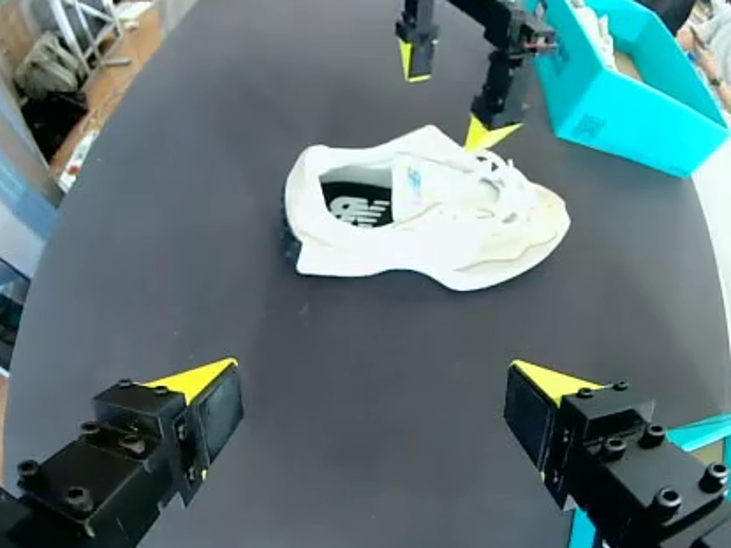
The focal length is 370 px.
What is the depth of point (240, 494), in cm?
25.3
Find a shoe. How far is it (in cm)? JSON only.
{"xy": [421, 214], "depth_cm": 28.5}
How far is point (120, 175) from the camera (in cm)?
38.0
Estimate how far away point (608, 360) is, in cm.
34.0
